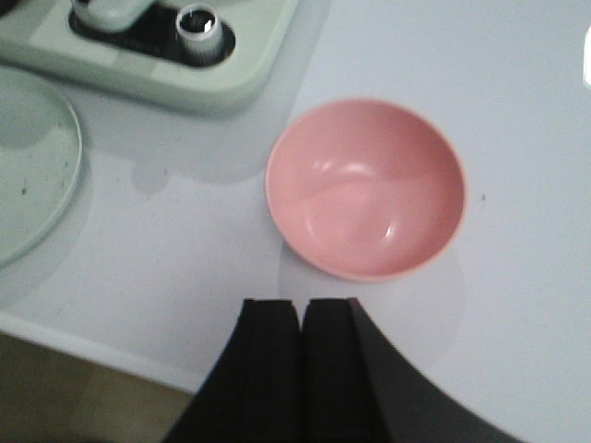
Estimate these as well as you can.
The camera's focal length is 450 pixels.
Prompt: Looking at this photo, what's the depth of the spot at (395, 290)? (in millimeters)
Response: approximately 335 millimeters

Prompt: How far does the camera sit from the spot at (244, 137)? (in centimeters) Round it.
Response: approximately 39 centimeters

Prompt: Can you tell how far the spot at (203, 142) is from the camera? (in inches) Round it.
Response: approximately 15 inches

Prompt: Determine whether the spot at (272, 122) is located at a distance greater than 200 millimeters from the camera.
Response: yes

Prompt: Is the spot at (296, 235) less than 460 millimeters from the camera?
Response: yes

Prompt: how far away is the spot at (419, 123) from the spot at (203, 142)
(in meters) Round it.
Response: approximately 0.18 meters

